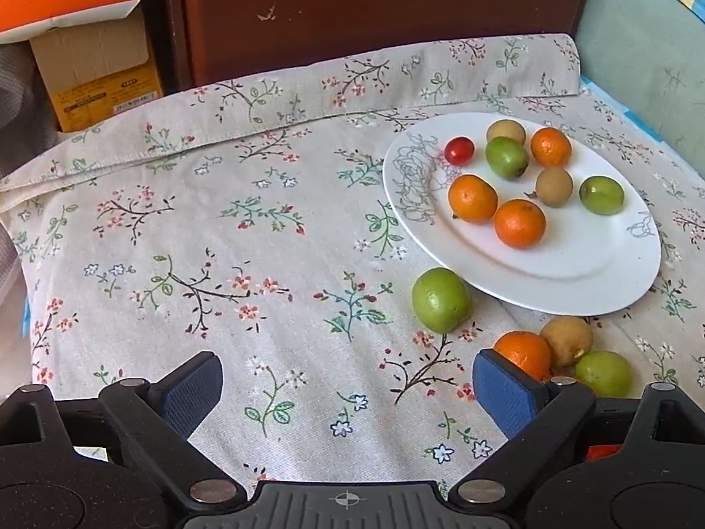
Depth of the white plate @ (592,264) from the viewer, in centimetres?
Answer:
It's roughly 26.3 cm from the lens.
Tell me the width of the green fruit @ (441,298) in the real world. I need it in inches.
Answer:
About 1.1 in.
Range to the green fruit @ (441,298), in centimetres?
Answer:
Maybe 21.8 cm.
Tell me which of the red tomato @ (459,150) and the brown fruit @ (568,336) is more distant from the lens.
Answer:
The red tomato sits farther back.
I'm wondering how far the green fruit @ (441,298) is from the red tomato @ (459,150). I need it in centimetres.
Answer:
It comes to 13.4 cm.
